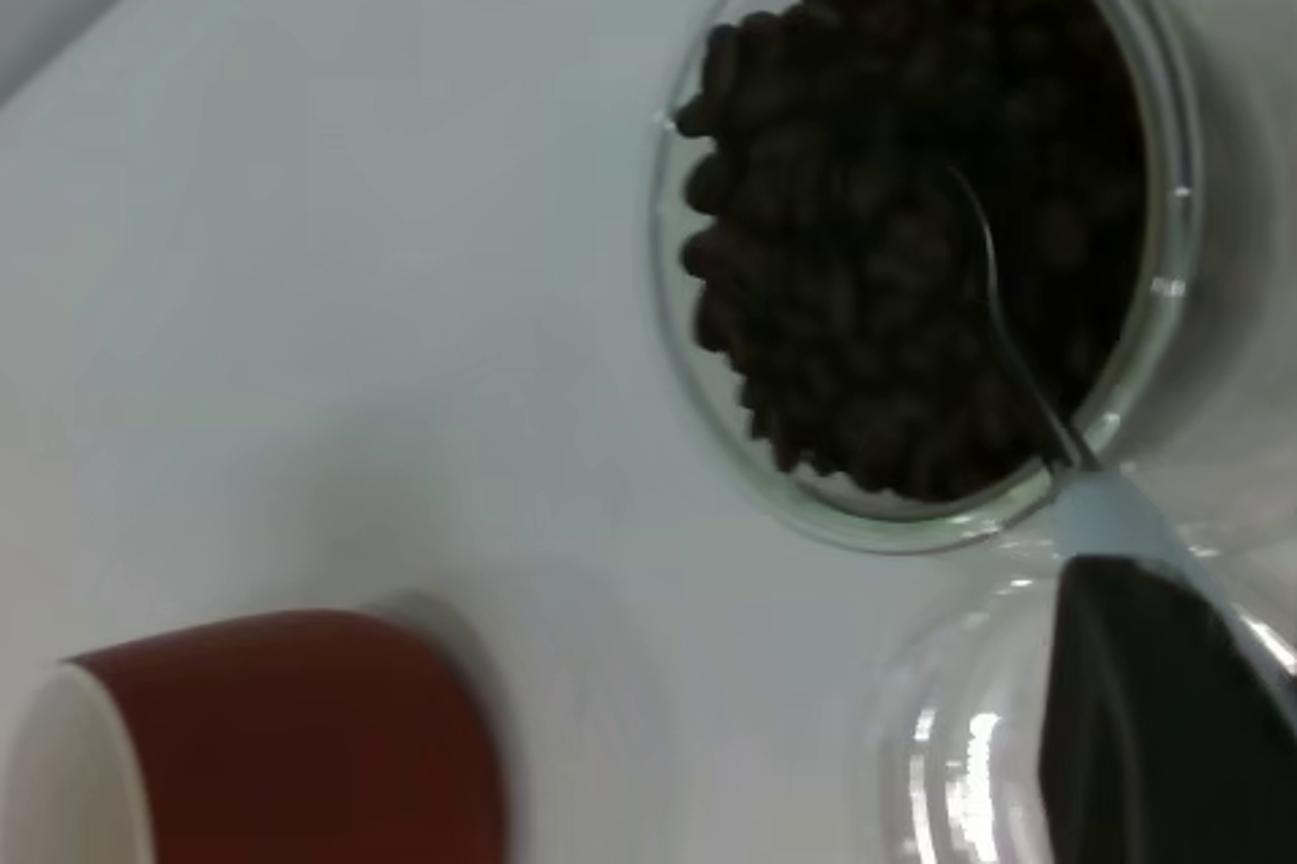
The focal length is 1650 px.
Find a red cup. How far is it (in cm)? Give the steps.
Location: (309, 734)
Edge pixels: (17, 737), (489, 737)
Span in the image = 489 − 17 = 472 px
Real span ≈ 10.3 cm
Distance = focal length × real span ÷ span in the image = 1650 × 10.3 ÷ 472 = 36.0 cm
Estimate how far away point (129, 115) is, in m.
0.544
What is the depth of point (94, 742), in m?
0.353
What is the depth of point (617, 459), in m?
0.352
